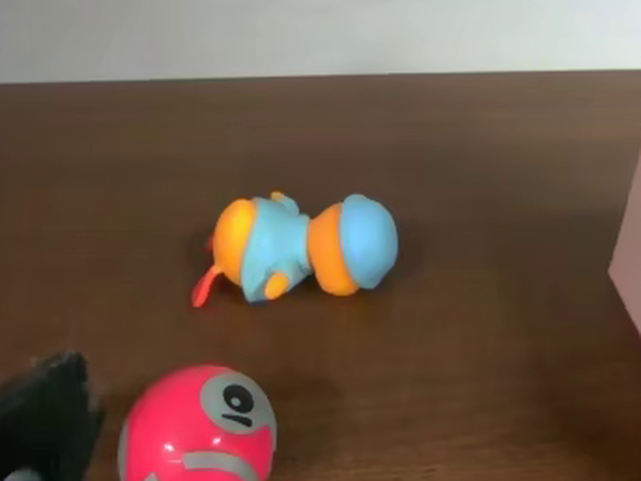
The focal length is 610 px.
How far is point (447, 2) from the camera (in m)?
0.602
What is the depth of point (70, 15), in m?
0.572
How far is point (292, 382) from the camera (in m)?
0.300
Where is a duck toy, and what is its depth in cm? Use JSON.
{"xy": [303, 244], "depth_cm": 34.2}
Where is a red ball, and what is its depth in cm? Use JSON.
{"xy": [197, 431], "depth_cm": 21.3}
